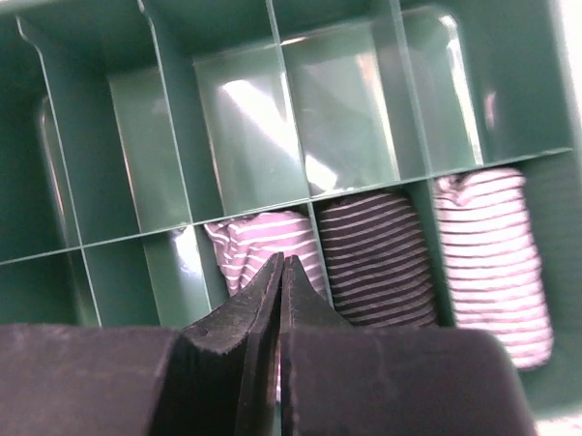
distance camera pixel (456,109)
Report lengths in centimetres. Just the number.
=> 23.9
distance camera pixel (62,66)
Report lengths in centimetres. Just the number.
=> 20.5
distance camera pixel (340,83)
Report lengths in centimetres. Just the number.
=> 24.5
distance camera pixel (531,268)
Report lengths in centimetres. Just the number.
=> 18.8
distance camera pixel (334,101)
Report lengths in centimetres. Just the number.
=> 24.6
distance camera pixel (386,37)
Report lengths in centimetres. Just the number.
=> 20.2
